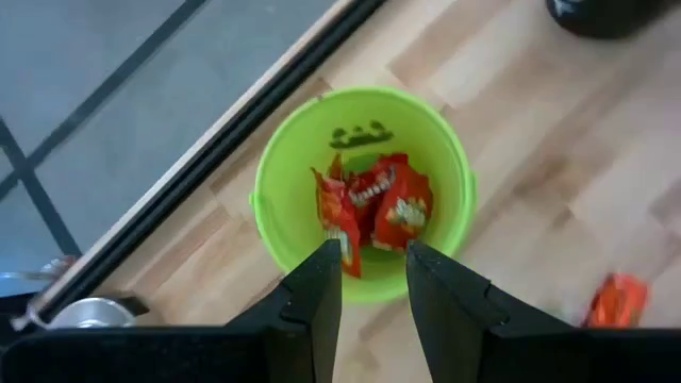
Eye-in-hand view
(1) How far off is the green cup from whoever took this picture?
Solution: 29 cm.
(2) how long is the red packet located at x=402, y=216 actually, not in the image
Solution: 7 cm.
